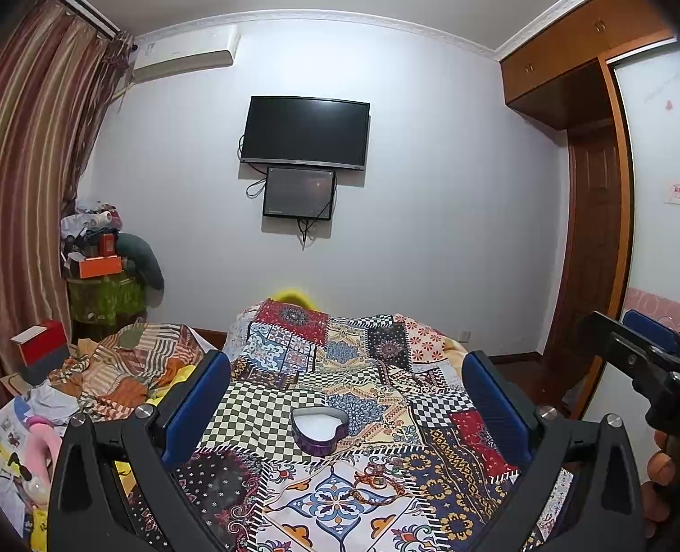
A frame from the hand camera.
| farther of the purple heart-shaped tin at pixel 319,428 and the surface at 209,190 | the surface at 209,190 |
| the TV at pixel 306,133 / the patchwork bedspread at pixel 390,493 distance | 1621 mm |
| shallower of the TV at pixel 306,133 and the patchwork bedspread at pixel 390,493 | the patchwork bedspread |
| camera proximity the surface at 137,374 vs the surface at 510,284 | the surface at 137,374 |
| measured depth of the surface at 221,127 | 1444 mm |
